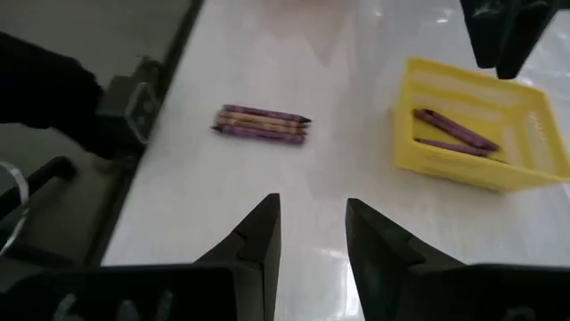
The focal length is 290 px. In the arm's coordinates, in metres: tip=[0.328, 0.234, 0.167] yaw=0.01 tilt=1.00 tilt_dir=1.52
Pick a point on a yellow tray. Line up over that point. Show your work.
Yellow tray: pixel (500, 107)
Where the gripper would land: (286, 295)
Offset right in the image ≈ 0.236 m
Offset up in the image ≈ 0.191 m
Image right, in the arm's axes = (cos(yaw), sin(yaw)) = (cos(0.01), sin(0.01)) = (1.000, 0.010)
Image up, in the arm's axes = (-sin(yaw), cos(yaw)) = (-0.010, 1.000)
Move = offset right * image right + offset up * image up = 0.236 * (1.000, 0.010) + 0.191 * (-0.010, 1.000) = (0.234, 0.193) m
Target = tip + move = (0.328, 0.234) + (0.234, 0.193) = (0.562, 0.427) m
Length of the move = sqrt(0.234^2 + 0.193^2) = 0.303 m
Lined up before the move (within 0.02 m)? 0.303 >= 0.02, so no
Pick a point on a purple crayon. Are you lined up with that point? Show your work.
Purple crayon: pixel (234, 108)
Where the gripper would land: (286, 295)
Offset right in the image ≈ -0.056 m
Offset up in the image ≈ 0.170 m
Image right, in the arm's axes = (cos(yaw), sin(yaw)) = (cos(0.01), sin(0.01)) = (1.000, 0.010)
Image up, in the arm's axes = (-sin(yaw), cos(yaw)) = (-0.010, 1.000)
Move = offset right * image right + offset up * image up = -0.056 * (1.000, 0.010) + 0.170 * (-0.010, 1.000) = (-0.058, 0.169) m
Target = tip + move = (0.328, 0.234) + (-0.058, 0.169) = (0.270, 0.403) m
Length of the move = sqrt((-0.058)^2 + 0.169^2) = 0.179 m
Lined up (within 0.02 m)? 0.179 >= 0.02, so no
